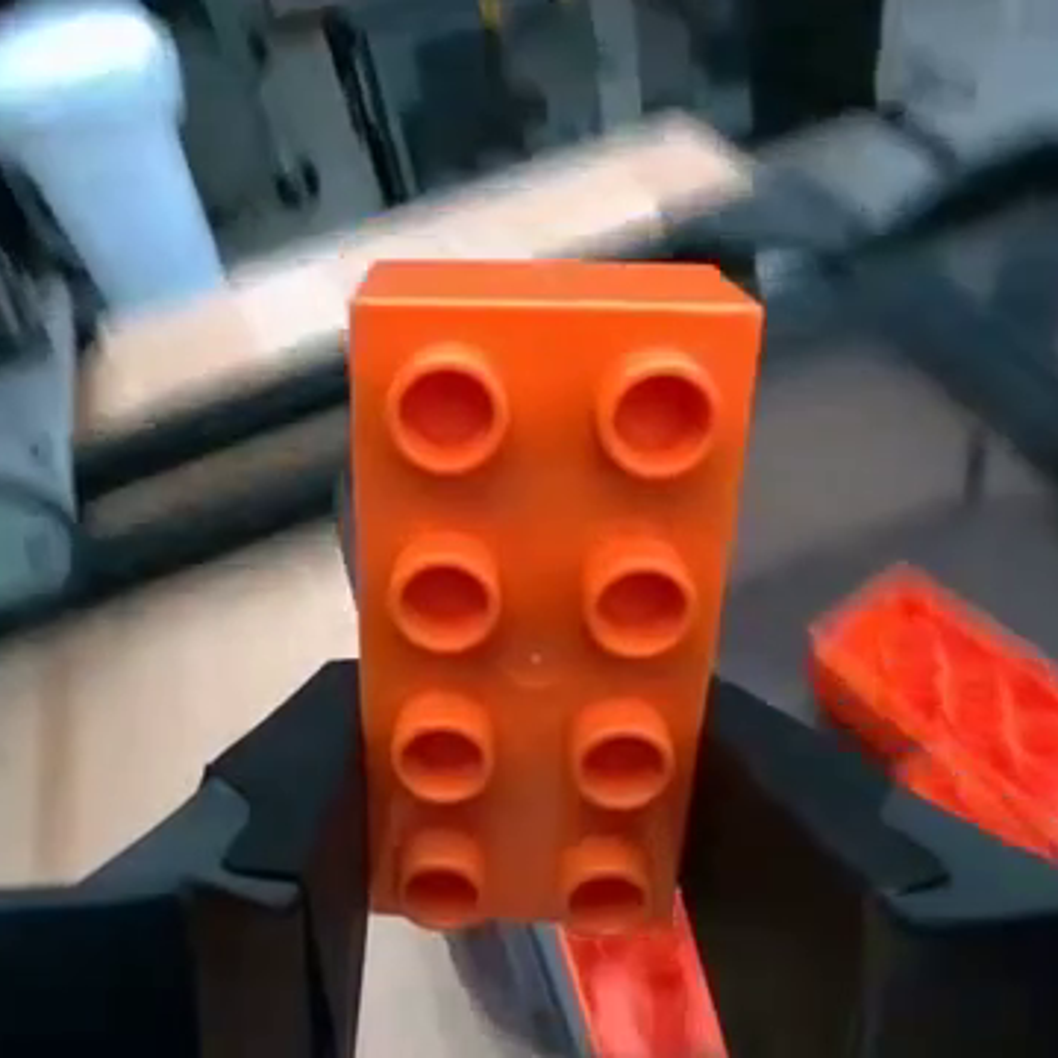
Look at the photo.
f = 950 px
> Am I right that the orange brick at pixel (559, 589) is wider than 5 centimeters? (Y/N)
N
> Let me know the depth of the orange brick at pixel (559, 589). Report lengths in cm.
Depth: 7.8 centimeters.
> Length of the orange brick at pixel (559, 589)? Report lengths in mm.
It's about 61 millimeters long.
